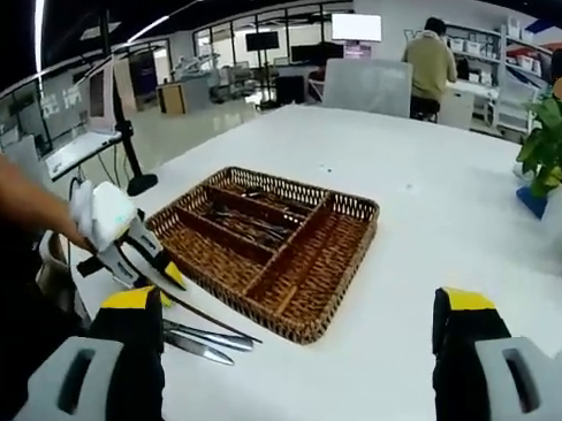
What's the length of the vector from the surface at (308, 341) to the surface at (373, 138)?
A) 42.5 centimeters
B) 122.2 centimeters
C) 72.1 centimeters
C)
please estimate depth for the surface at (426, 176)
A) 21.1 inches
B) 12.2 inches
A)
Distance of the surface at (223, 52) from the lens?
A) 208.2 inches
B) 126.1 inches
A)
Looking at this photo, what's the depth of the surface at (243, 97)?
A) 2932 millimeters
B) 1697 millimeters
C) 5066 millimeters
C)
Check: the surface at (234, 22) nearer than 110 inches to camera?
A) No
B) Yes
A)
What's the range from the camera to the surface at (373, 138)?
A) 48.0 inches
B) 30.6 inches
B)
